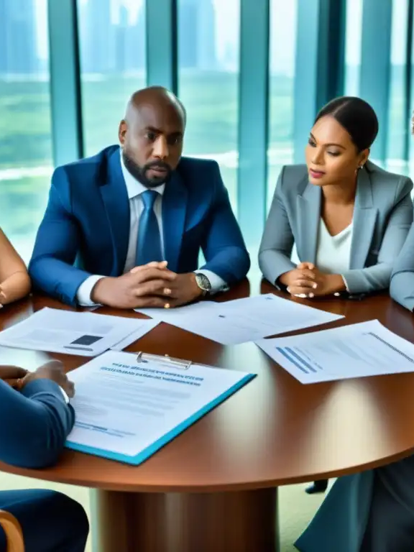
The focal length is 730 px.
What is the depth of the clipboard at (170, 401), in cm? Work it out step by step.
Edges: (66, 446), (255, 374)
Real span ≈ 40.0 cm
Apparent span = √((255 − 66)² + (446 − 374)²) = 202 px
Depth = focal length × real span ÷ apparent span = 730 × 40.0 ÷ 202 = 144.6 cm
